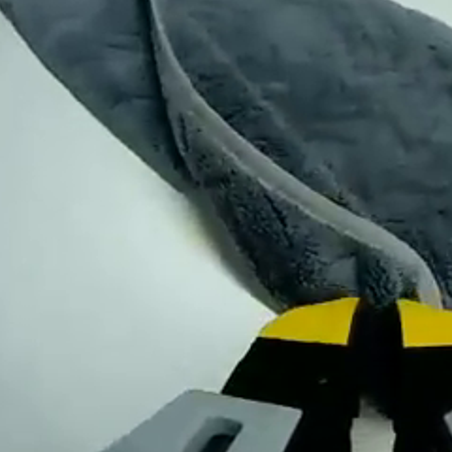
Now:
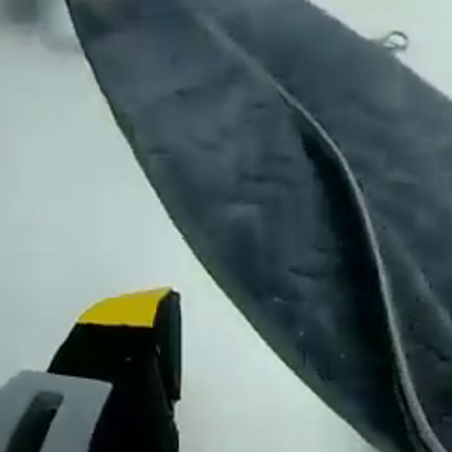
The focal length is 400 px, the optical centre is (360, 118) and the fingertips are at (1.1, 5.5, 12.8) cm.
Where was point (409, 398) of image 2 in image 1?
[183, 107]
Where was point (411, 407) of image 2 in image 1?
[184, 112]
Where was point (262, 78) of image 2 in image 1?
out of view
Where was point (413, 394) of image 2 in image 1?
[188, 103]
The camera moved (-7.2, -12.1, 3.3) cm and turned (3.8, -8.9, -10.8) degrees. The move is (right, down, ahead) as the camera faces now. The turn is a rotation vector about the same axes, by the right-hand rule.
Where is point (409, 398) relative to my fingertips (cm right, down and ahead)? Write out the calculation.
Same point in image 1: (183, 107)
Lens distortion: too large to triangulate
Estimated depth ~ 13.8 cm
Right of the camera ~ 2.1 cm
Down from the camera ~ 11.9 cm
Offset = (right, down, depth) - fingertips = (2.1, 11.9, 13.8) - (1.1, 5.5, 12.8) = (1.0, 6.4, 1.0) cm
Between the fingers? no
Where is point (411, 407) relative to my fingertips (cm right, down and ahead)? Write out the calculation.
Same point in image 1: (184, 112)
Lens distortion: too large to triangulate
Estimated depth ~ 13.5 cm
Right of the camera ~ 2.1 cm
Down from the camera ~ 12.2 cm
Offset = (right, down, depth) - fingertips = (2.1, 12.2, 13.5) - (1.1, 5.5, 12.8) = (1.0, 6.7, 0.7) cm
Between the fingers? no
